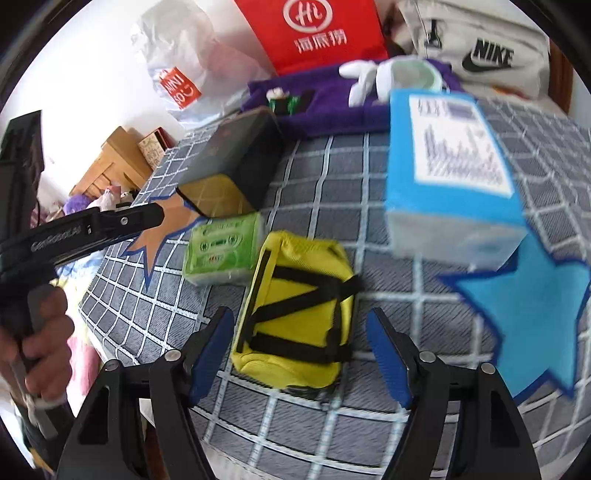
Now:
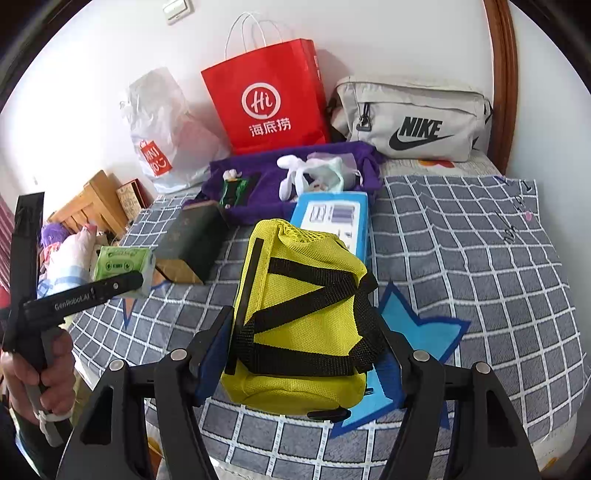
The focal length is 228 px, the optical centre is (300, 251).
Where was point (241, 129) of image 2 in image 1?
[285, 47]
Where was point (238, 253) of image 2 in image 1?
[303, 171]
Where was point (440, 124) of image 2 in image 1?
[512, 53]
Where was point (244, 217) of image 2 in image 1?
[307, 127]
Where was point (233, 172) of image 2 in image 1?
[279, 90]
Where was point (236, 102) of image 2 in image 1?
[276, 16]
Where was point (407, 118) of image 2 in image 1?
[479, 41]
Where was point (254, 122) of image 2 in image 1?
[300, 35]
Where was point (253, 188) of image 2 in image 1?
[310, 102]
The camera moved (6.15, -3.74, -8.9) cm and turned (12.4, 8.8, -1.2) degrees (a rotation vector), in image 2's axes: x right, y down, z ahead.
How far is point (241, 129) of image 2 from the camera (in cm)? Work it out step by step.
In image 1: (285, 47)
Lens distortion: too large to triangulate
Depth ≈ 45.5 cm
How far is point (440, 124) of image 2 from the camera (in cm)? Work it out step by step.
In image 1: (512, 53)
Lens distortion: too large to triangulate
Depth ≈ 33.5 cm
